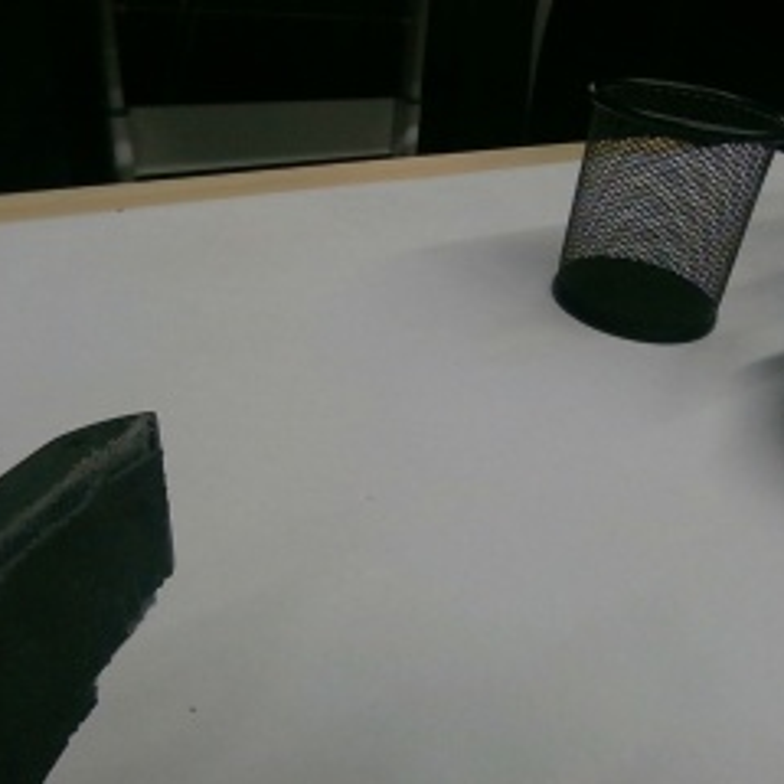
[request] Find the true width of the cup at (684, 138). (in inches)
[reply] about 3.0 in
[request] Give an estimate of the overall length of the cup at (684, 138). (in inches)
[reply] about 4.8 in
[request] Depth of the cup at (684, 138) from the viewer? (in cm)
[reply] about 28.0 cm
